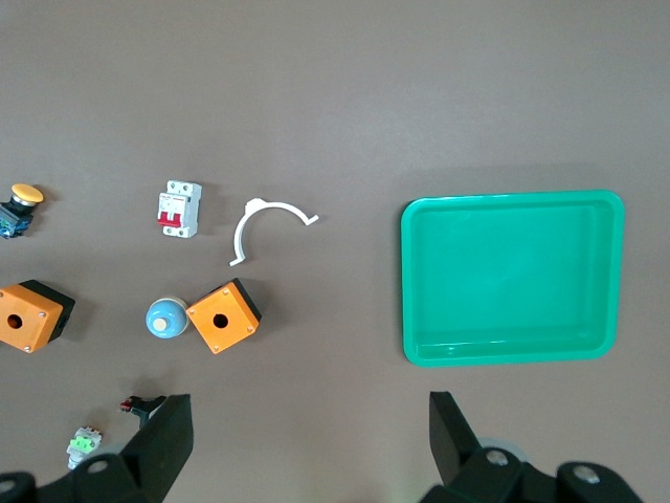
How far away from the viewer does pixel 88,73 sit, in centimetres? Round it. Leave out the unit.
58
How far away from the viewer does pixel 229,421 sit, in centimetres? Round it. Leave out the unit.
68
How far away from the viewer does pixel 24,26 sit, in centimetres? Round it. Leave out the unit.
57
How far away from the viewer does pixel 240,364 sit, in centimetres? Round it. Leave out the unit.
66
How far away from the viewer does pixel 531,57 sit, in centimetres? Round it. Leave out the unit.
58
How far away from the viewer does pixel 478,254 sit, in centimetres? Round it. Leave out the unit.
63
